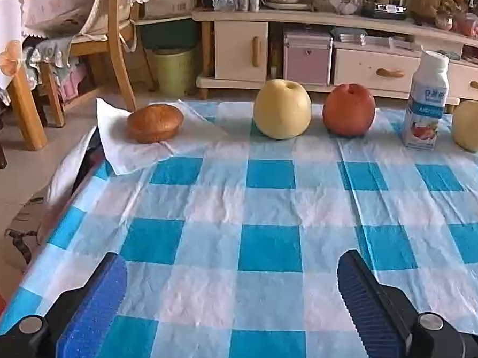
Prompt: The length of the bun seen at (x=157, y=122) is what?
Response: about 0.077 metres

